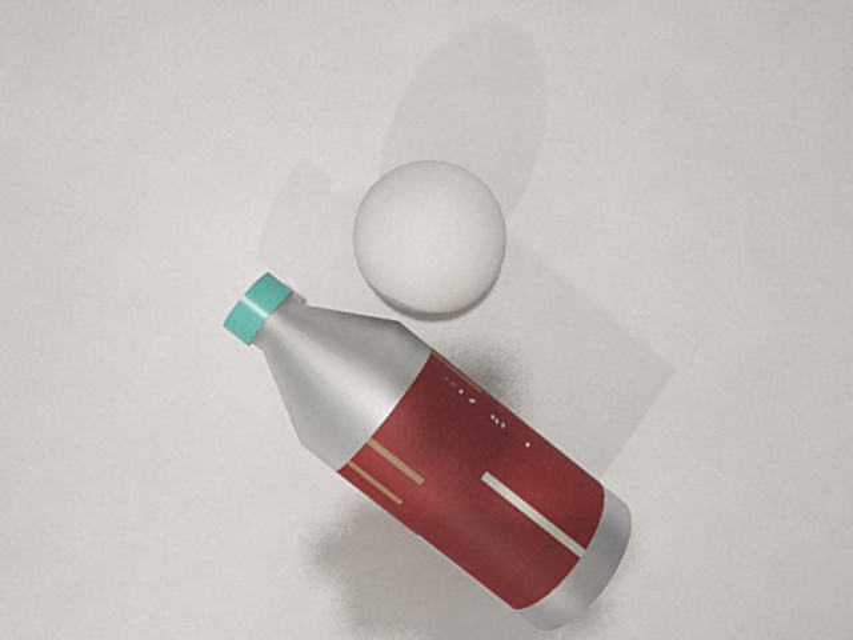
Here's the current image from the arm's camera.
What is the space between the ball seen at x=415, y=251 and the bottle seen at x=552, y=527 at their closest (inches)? 0.2 inches
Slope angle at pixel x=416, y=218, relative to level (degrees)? 16°
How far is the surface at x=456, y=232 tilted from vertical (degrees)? 78°
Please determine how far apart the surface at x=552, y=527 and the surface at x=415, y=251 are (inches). 4.7 inches
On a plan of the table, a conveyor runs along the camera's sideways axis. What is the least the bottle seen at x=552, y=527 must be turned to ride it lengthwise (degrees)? 39°
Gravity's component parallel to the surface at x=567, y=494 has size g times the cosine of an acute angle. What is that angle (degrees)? 52°
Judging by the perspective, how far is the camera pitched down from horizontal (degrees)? 84°
